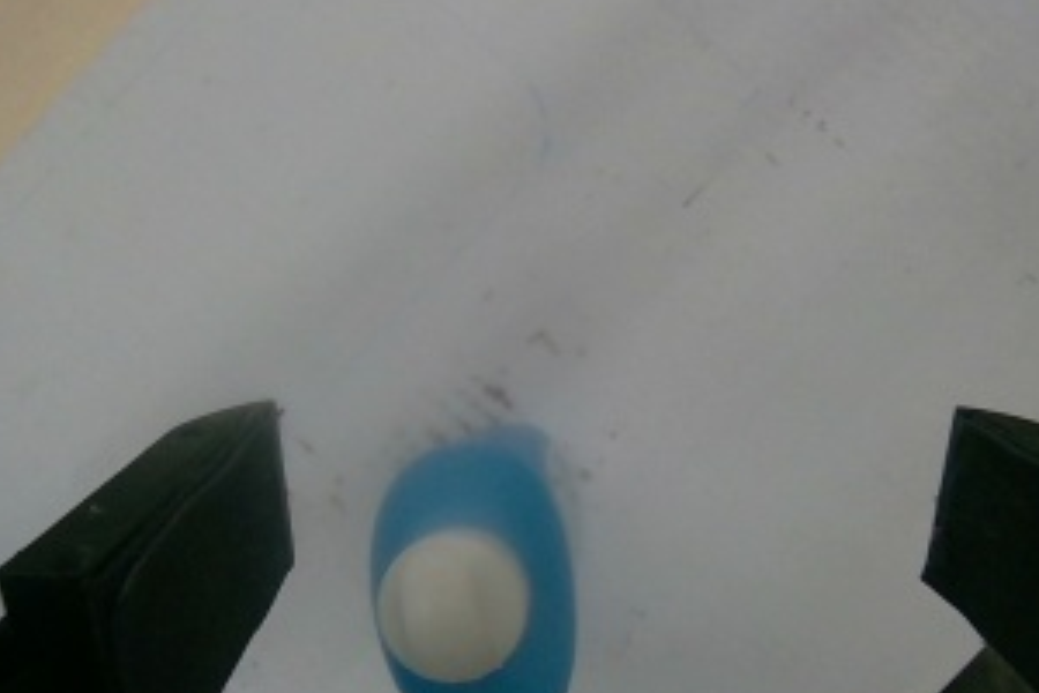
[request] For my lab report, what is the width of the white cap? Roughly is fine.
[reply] 3 centimetres
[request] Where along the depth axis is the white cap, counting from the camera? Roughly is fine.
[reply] 16 centimetres
